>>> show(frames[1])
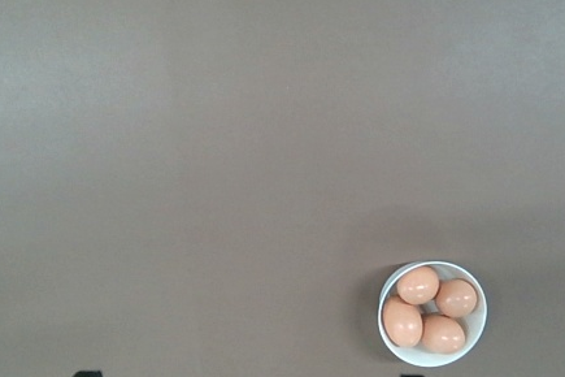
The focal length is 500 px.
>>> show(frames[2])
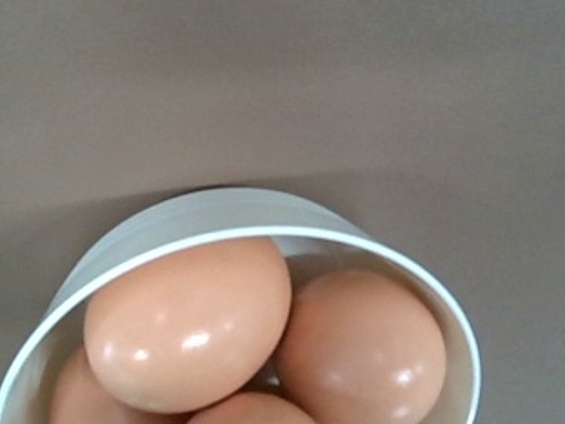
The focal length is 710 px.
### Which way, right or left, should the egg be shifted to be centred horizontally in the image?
Right.

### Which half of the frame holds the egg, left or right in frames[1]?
Right.

